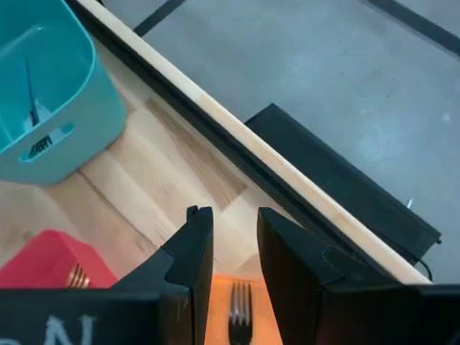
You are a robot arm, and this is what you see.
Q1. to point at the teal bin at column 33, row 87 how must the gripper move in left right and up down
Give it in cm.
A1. 26.4 cm to the left / 1.2 cm up.

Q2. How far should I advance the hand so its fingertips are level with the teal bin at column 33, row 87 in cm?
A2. 35.5 cm.

